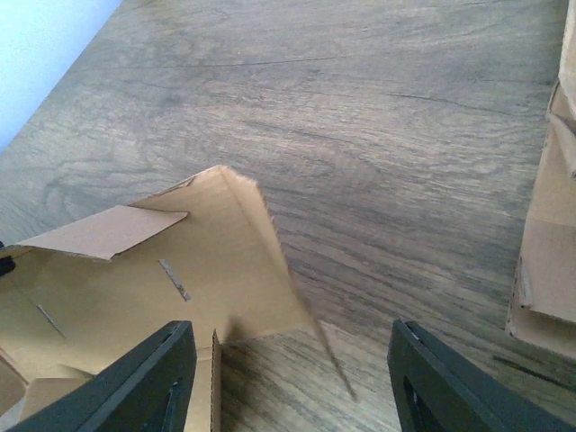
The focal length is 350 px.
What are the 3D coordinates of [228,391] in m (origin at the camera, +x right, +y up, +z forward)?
(-0.034, -0.101, 0.201)

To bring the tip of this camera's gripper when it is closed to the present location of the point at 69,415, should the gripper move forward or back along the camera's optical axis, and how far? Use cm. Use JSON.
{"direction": "back", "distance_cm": 4.1}

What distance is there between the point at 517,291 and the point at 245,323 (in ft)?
0.454

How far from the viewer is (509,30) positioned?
22.8 cm

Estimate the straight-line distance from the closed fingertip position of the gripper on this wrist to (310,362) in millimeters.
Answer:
103

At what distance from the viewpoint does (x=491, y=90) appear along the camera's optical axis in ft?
0.702

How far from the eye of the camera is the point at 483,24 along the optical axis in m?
0.240

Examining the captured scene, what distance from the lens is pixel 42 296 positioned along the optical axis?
0.197 meters

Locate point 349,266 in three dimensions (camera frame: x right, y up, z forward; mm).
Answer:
(37, -29, 203)

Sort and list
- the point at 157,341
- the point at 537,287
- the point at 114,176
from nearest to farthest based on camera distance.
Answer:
the point at 157,341 → the point at 537,287 → the point at 114,176

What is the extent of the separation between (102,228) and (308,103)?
0.191 metres

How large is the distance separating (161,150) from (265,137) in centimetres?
12.2

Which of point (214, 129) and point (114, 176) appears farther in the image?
point (114, 176)

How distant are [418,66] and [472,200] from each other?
0.116 meters

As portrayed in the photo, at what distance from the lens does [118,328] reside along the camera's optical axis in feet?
0.697

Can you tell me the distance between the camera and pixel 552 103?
0.178 m

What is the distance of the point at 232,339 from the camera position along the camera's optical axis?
214 millimetres

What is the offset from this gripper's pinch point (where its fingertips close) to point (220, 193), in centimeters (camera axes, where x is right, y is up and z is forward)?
(-3.3, 4.5, 7.0)

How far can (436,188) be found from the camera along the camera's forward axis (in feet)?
0.660

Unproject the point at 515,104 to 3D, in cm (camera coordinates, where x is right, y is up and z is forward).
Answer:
(13.4, 6.5, 20.3)

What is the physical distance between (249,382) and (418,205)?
0.139 m

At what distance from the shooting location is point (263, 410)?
0.187 m

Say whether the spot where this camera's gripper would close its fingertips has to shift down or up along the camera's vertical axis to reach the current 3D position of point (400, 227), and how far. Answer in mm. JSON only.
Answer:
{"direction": "up", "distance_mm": 28}

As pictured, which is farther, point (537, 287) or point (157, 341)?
point (537, 287)

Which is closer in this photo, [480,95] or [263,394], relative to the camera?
[263,394]

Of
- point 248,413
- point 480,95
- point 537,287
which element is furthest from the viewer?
point 480,95

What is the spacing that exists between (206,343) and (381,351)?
42mm
